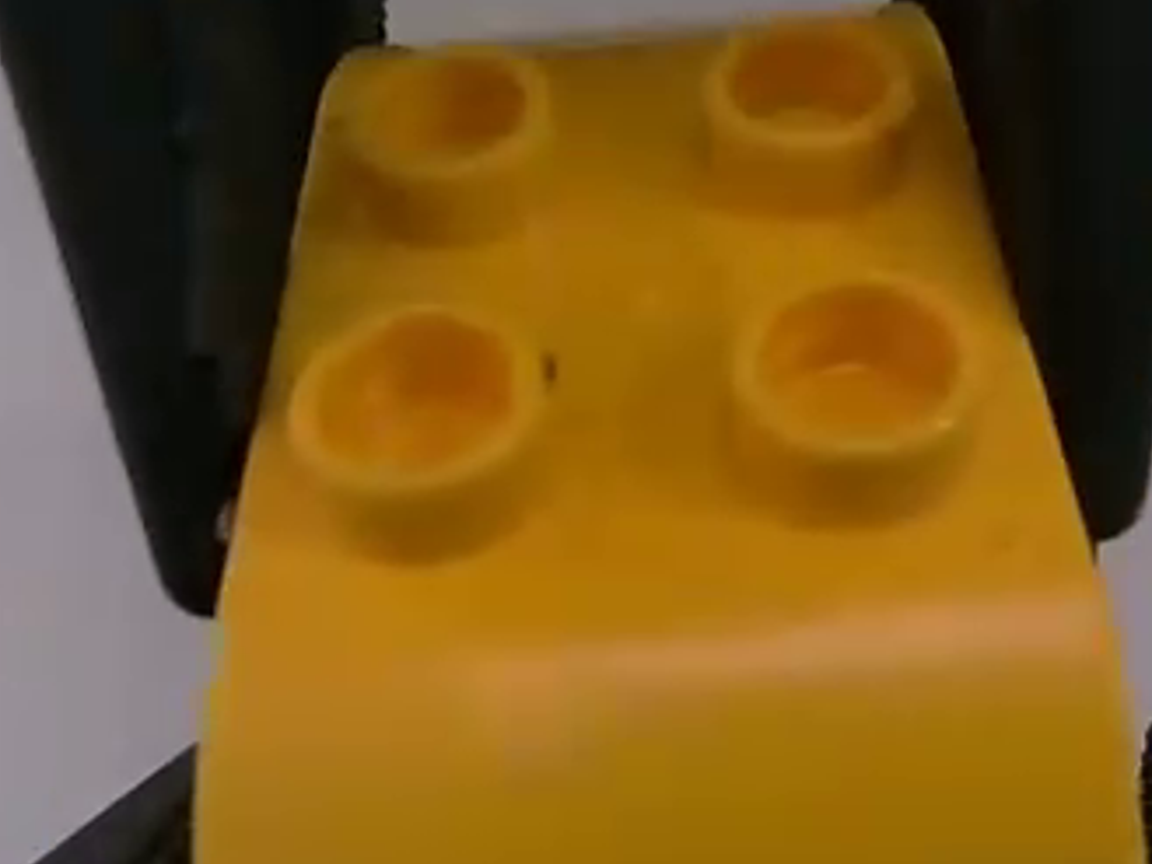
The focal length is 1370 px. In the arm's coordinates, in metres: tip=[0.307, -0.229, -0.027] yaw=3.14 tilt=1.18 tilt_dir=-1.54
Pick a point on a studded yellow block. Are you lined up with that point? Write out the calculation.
Studded yellow block: at (667, 760)
Where the gripper would land if lowered straight down: (709, 798)
Gap right in the image ~ 0.003 m
Gap up in the image ~ -0.017 m (measured in the arm's xy plane; from this camera angle, the point appears above the landing spot)
Image right, in the arm's axes = (cos(yaw), sin(yaw)) = (cos(3.14), sin(3.14)) = (-1.000, 0.002)
Image up, in the arm's axes = (-sin(yaw), cos(yaw)) = (-0.002, -1.000)
Move = gap right * image right + gap up * image up = 0.003 * (-1.000, 0.002) + (-0.017) * (-0.002, -1.000) = (-0.003, 0.017) m
Goal = tip + move = (0.307, -0.229) + (-0.003, 0.017) = (0.304, -0.212) m
Distance to move = sqrt((-0.003)**2 + 0.017**2) = 0.017 m
Lined up (within 0.02 m)? 0.017 < 0.02, so yes
